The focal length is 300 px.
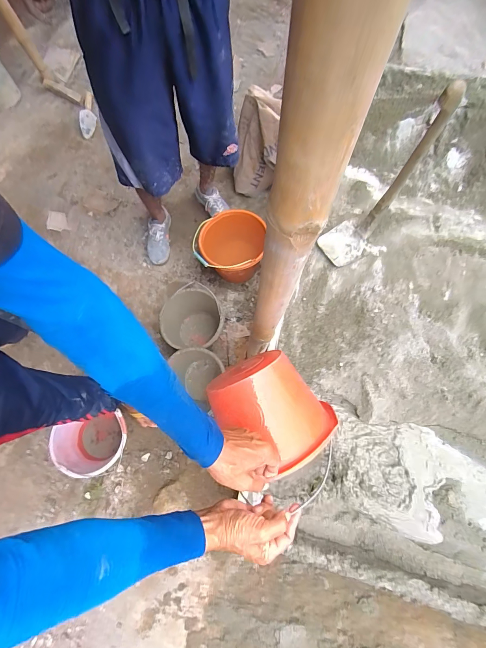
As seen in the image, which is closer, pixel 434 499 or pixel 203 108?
pixel 203 108

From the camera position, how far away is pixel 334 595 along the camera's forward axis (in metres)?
0.999

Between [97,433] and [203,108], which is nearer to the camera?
[203,108]

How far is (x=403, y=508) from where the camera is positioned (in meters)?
0.982

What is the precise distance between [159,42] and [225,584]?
1538 mm

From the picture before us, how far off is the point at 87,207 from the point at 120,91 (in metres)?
0.846

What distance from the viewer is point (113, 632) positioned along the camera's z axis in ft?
3.122

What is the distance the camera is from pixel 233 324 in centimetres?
126.5

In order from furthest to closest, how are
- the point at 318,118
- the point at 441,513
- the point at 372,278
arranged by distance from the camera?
the point at 372,278, the point at 441,513, the point at 318,118

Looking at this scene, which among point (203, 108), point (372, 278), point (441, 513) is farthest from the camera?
point (372, 278)

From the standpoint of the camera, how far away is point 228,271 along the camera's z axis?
1173mm

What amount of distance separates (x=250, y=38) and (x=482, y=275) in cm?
187.6

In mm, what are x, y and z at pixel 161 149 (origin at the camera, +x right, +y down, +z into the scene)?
(-247, -527, 919)

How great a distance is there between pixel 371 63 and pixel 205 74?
2.726 feet

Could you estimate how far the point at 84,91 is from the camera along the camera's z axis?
171.5cm

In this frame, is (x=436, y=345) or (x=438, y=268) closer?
(x=436, y=345)

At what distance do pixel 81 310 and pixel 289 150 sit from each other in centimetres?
23.3

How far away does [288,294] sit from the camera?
45.1 cm

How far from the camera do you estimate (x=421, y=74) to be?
1.375 metres

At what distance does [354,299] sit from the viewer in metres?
1.232

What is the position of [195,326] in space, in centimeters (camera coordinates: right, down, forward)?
(-19.4, 1.2, 125.5)

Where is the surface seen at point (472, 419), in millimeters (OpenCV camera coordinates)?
(759, 315, 1006)

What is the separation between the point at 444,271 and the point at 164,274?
121.4 cm
